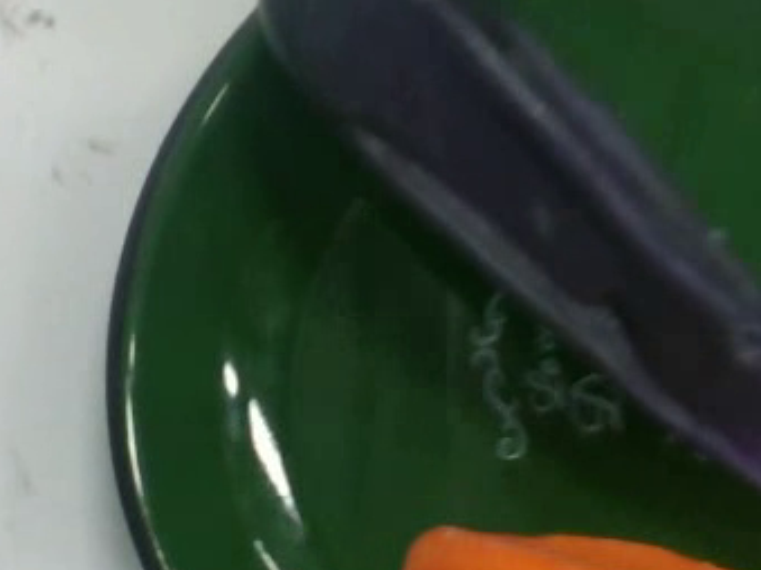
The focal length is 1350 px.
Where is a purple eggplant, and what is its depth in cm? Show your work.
Location: (443, 95)
Opposite edges: (580, 353), (706, 222)
Span in pixels = √((706 − 580)² + (353 − 222)²) = 182 px
Physical span ≈ 3.9 cm
Depth = focal length × physical span ÷ span in pixels = 1350 × 3.9 ÷ 182 = 28.9 cm
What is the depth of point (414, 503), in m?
0.32
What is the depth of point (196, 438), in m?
0.32
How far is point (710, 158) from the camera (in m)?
0.32
